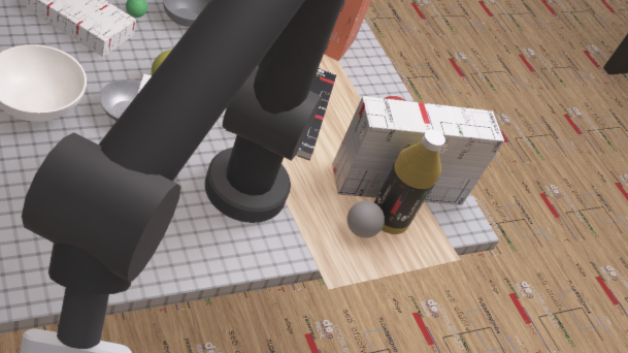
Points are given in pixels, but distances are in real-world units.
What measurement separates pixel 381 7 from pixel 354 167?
166.2 centimetres

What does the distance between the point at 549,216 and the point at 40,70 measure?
156.9 centimetres

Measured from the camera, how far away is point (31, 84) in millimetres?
1277

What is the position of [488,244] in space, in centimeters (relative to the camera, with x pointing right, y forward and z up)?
(28.1, 134.6, -10.9)

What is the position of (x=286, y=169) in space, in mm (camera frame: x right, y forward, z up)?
(-44, 1274, 11)

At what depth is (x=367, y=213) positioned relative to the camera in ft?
4.037

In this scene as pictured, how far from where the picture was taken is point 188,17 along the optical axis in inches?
58.87

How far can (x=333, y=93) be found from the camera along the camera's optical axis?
1.474 metres

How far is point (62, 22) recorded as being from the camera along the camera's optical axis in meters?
1.368

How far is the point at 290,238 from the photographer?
1.228 m

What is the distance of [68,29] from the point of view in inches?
53.98

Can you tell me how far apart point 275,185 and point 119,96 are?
0.303 m

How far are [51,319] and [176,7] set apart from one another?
0.683m

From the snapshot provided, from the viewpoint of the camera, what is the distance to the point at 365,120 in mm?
1219

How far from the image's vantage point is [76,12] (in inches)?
53.91

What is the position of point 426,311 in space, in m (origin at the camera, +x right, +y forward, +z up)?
(0.273, 2.018, -0.328)
